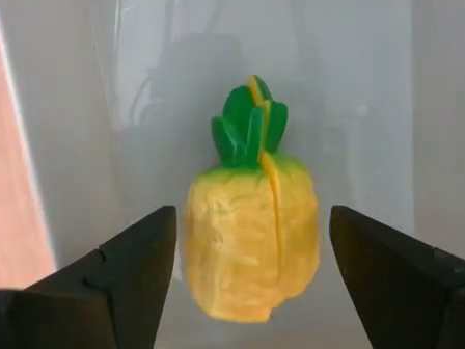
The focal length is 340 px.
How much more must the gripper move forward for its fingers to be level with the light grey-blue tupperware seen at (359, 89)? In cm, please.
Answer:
3.6
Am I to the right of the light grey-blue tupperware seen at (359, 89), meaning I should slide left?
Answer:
No
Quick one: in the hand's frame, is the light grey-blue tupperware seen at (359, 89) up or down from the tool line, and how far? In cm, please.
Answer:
up 3.8
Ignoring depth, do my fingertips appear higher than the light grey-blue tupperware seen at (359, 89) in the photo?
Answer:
No
